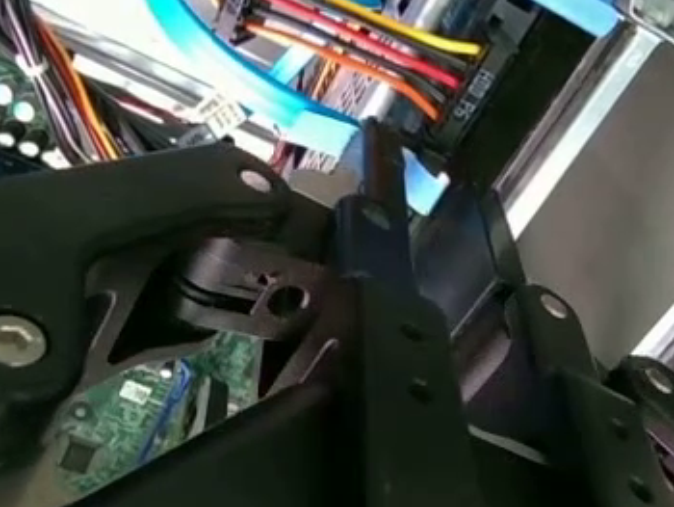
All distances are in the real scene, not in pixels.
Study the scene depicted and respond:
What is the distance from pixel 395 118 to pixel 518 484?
0.308 feet

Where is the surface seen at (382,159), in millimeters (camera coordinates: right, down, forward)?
(8, -16, 132)

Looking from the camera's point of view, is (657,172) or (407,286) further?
(657,172)

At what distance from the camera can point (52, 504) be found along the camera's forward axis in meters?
0.069

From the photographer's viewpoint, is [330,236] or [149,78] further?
[149,78]

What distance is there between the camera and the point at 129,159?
3.96 inches

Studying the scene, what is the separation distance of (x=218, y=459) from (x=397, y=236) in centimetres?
5.0

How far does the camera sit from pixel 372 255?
10.6cm

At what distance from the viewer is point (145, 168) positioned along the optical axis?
0.100m

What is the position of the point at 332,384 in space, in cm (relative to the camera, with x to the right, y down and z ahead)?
(0.0, 1.5, 8.8)

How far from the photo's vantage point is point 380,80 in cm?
15.0

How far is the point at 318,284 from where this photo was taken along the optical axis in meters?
0.107

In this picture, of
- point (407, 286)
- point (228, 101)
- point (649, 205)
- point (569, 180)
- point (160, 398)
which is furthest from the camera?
point (160, 398)

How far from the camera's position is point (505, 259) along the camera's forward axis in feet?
0.428

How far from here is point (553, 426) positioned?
3.72 inches

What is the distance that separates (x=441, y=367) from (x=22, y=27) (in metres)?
0.187

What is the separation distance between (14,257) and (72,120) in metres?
0.183

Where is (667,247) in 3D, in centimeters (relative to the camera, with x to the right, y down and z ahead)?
(9.1, -0.2, 20.7)

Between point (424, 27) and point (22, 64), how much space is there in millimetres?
138

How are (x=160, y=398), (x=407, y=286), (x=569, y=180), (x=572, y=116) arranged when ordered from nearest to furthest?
(x=407, y=286) → (x=572, y=116) → (x=569, y=180) → (x=160, y=398)

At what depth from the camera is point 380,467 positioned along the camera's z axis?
0.071m

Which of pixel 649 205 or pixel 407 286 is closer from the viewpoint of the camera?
pixel 407 286
